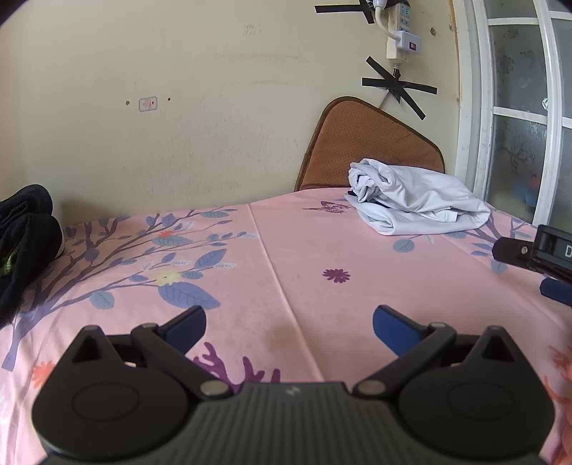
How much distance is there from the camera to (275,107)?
1.471ft

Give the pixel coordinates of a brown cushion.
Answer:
[372, 143]

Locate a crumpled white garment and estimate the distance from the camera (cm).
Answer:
(415,206), 35.3 cm

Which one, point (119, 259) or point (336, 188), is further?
point (336, 188)

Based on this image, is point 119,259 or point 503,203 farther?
point 503,203

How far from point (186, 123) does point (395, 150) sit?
1.458 ft

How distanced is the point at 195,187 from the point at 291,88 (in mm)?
262

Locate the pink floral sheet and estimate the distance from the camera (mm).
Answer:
(304, 258), 296 mm

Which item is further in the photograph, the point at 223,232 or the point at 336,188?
the point at 336,188

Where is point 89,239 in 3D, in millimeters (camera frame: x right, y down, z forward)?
(-356, -7, 368)

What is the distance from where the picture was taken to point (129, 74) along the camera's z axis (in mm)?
332

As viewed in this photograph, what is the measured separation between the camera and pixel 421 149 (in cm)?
57.0

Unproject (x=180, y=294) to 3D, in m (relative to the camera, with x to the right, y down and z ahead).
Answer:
(-0.108, 0.049, 0.237)

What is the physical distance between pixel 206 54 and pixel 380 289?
46.3 centimetres

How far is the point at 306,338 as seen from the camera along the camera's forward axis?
18.9 centimetres

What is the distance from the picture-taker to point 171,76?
1.192 feet

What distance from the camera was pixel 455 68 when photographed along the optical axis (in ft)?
1.696

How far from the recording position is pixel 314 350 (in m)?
0.179

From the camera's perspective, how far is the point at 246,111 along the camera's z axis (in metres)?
0.434

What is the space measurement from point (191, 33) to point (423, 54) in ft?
1.765
